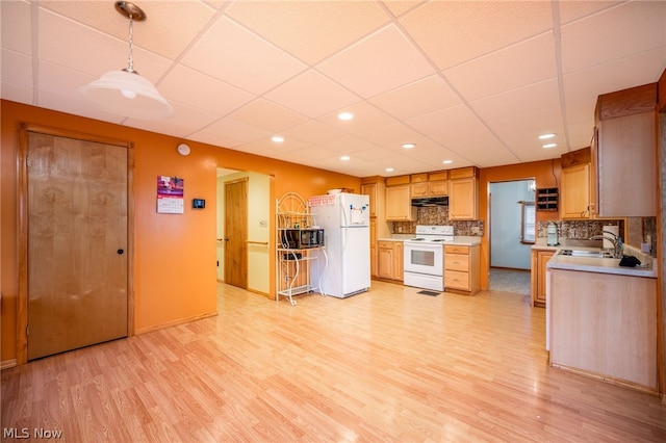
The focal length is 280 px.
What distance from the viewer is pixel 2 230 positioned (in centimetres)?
241

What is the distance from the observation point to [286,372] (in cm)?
238

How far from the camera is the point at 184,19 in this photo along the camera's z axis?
1.43 m

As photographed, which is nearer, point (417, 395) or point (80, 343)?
point (417, 395)

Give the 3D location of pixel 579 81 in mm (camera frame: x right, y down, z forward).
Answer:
(1793, -1020, 2045)

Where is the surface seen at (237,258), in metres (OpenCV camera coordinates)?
(-1.87, 0.72, 5.51)

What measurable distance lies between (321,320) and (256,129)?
8.11ft

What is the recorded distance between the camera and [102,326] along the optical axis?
2930 mm

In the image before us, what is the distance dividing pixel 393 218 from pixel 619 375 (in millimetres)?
4407

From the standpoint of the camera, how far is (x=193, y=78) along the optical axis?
6.67ft

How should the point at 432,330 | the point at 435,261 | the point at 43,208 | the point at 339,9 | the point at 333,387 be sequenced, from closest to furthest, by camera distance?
the point at 339,9
the point at 333,387
the point at 43,208
the point at 432,330
the point at 435,261

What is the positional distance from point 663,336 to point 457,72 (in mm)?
2398

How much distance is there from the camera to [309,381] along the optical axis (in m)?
2.25

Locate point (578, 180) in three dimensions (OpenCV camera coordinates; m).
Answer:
(3.54, -0.59, 4.05)

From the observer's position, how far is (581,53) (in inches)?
67.1

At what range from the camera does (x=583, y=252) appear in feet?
12.3

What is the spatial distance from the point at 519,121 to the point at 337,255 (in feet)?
10.1

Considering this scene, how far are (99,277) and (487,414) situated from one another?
3.67 m

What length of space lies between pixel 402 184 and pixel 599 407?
186 inches

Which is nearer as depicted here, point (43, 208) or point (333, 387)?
point (333, 387)

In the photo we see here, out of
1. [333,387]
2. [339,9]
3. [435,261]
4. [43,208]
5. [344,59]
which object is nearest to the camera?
[339,9]

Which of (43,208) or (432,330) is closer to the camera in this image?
(43,208)

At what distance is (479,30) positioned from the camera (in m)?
1.51
